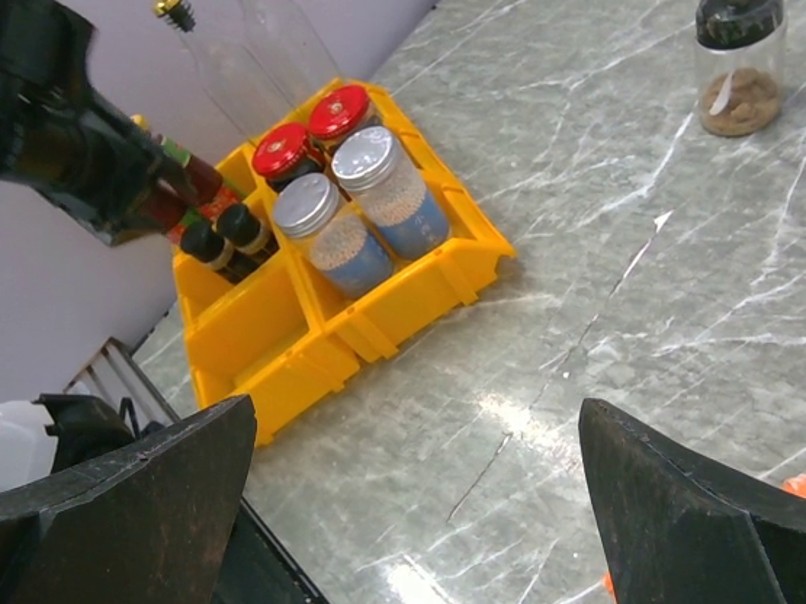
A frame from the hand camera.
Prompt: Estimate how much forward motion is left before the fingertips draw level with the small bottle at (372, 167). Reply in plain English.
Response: Roughly 306 mm ahead of the tips.

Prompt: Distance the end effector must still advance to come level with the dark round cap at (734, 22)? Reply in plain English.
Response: About 367 mm, forward only.

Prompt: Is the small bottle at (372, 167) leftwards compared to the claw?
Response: Yep.

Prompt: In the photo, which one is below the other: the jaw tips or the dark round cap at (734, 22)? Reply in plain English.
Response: The jaw tips appear below the dark round cap at (734, 22) in the photo.

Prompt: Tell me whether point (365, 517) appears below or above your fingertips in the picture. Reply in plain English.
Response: In the picture, point (365, 517) is below the fingertips.

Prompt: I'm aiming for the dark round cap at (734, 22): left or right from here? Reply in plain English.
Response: My answer: right.

